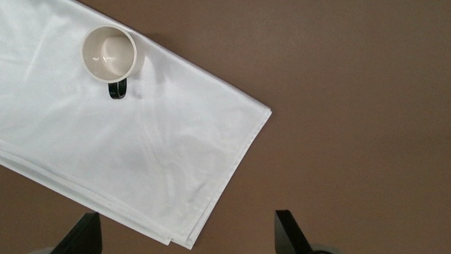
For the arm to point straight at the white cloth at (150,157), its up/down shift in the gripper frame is 0.089 m down.
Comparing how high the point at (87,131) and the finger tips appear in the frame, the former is higher.
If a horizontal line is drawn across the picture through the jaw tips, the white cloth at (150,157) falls above it.
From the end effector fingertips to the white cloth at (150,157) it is 0.439 m.
